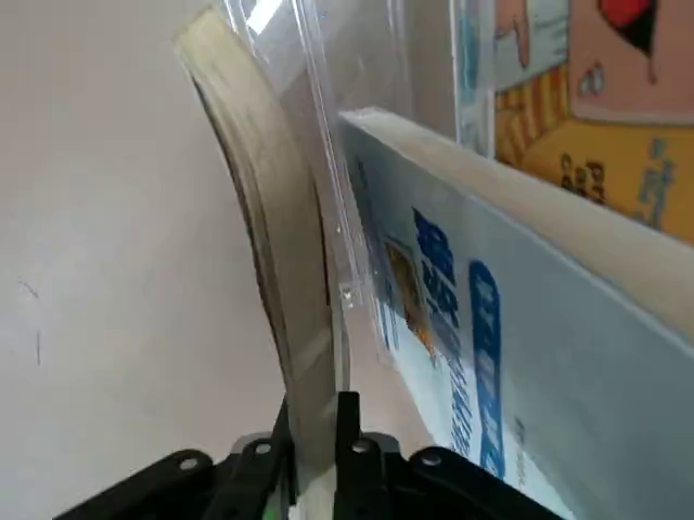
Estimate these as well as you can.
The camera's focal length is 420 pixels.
- If I'm looking through this camera, how far away is the point at (312, 348)?
- 12.4 cm
- Depth of the point at (196, 44) from the viewer?
- 10.6 cm
- Find the distance between the point at (130, 143) and the camera.
- 32.1 cm
